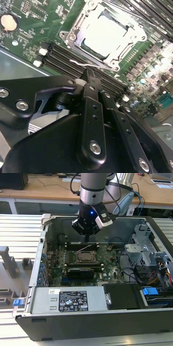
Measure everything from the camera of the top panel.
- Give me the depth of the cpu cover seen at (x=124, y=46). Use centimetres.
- The depth is 19.7 centimetres.
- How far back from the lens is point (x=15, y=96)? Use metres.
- Point (x=15, y=96) sits about 0.072 metres away.
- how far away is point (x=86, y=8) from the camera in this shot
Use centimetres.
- Approximately 17.1 centimetres.
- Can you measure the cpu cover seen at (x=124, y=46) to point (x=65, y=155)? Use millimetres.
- Around 171 millimetres.
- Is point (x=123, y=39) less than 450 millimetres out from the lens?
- yes
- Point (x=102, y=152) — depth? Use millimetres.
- 63 millimetres or so.
